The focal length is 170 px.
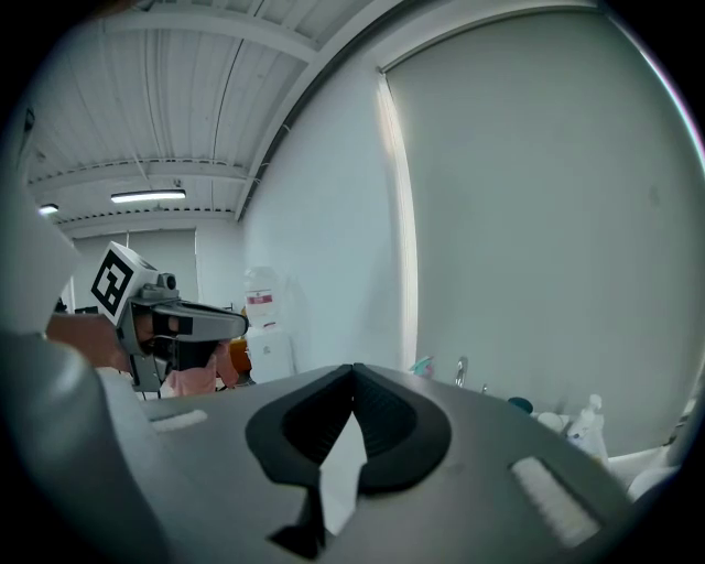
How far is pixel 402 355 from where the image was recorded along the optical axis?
2.106ft

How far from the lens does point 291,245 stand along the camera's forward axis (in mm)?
1260

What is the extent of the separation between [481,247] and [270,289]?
1311 mm

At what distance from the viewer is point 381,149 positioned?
1.917 feet

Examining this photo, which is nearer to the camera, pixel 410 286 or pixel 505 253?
pixel 505 253

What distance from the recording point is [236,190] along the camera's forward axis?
99.30 inches

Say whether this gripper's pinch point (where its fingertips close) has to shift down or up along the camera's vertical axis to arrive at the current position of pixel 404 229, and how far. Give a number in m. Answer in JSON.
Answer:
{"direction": "up", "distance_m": 0.261}

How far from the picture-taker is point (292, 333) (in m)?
1.370

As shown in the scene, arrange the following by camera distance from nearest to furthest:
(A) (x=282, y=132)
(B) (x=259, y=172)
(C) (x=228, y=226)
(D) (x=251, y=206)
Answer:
(A) (x=282, y=132)
(B) (x=259, y=172)
(D) (x=251, y=206)
(C) (x=228, y=226)

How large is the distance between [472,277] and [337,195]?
715 mm

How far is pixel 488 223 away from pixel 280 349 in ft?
4.881

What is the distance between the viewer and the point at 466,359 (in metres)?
0.548

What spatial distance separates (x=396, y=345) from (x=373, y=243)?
0.411m

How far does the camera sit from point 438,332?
633 mm

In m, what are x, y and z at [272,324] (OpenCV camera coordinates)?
(-0.634, 0.346, 1.226)

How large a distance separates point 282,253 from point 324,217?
705 millimetres

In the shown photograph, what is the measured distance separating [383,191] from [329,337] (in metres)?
0.805

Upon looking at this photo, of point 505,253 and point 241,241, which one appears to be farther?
point 241,241

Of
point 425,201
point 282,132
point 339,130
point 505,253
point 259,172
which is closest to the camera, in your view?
point 505,253

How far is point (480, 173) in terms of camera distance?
455 mm

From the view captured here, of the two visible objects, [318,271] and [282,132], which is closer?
[318,271]

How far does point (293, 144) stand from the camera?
1213 millimetres

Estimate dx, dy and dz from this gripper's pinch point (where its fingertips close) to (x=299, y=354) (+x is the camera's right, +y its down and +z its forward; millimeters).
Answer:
(-449, 571, 1211)

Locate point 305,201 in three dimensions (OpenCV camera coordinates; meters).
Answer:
(-0.321, -0.544, 1.052)

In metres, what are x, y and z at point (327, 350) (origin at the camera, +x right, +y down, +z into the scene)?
(-0.154, 0.431, 0.976)

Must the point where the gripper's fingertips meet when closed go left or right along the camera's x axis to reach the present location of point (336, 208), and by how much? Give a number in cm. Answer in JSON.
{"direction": "left", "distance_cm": 7.6}

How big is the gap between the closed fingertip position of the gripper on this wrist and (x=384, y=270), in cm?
54.5
